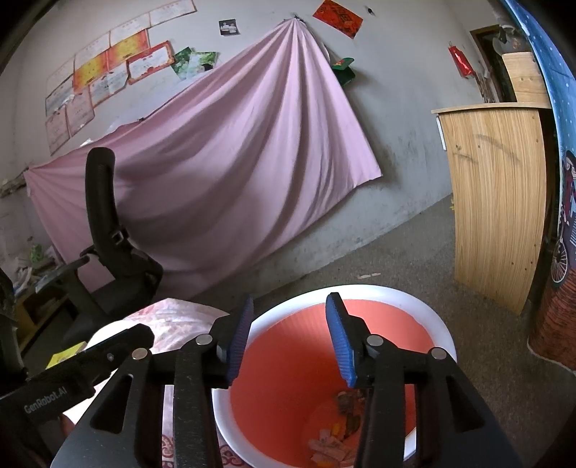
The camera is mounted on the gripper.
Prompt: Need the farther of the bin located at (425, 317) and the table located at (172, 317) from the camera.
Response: The table.

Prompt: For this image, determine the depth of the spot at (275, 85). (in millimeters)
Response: About 942mm.

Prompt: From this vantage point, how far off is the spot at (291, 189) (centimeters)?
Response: About 108.4cm.

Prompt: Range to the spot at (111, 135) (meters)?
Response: About 0.749m.

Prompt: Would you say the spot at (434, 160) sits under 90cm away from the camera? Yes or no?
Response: No.

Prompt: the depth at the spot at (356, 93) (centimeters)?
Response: About 110.0cm.

